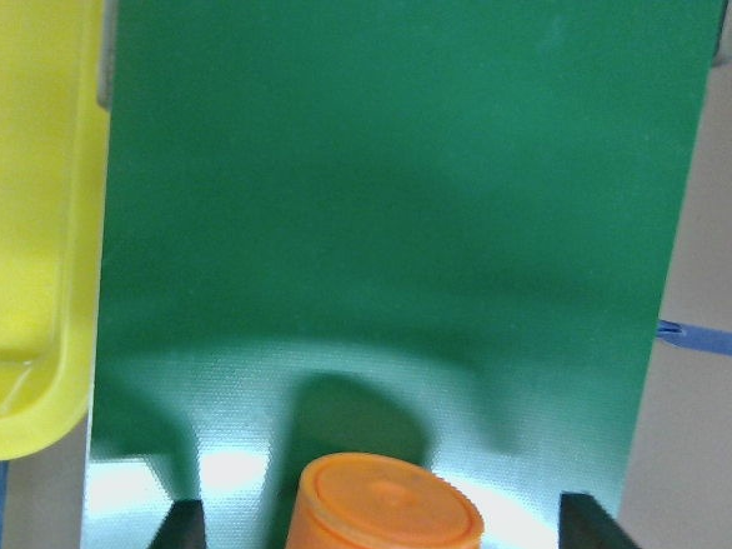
<question>How long is a straight line from the fingertips to the plain orange cylinder at [380, 530]? Round it.</question>
<answer>~3 cm</answer>
